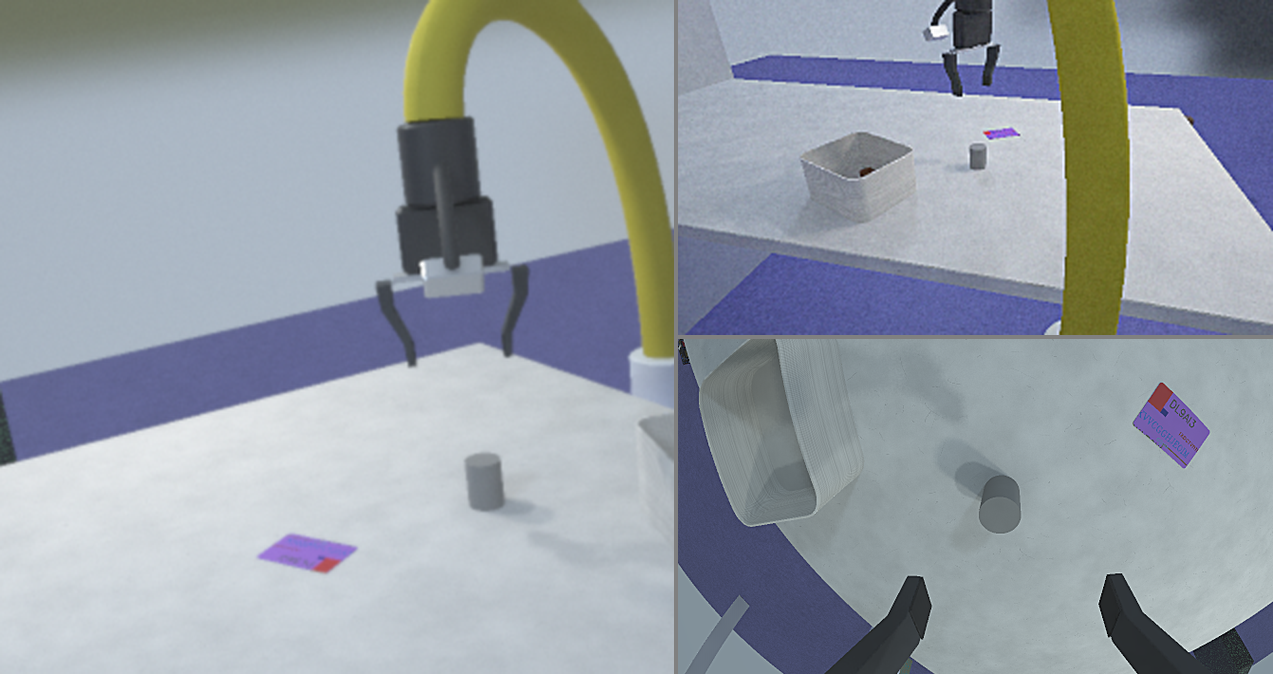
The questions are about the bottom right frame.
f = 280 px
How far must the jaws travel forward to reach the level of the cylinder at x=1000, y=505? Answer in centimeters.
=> Roughly 11.3 centimeters.
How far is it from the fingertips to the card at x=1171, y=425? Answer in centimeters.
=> Roughly 23.3 centimeters.
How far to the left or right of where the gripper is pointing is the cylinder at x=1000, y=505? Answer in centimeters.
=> Left: 1.1 centimeters.
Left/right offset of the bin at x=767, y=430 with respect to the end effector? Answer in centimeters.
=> Left: 29.5 centimeters.
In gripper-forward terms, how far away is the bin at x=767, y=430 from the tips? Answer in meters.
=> Roughly 0.159 meters.
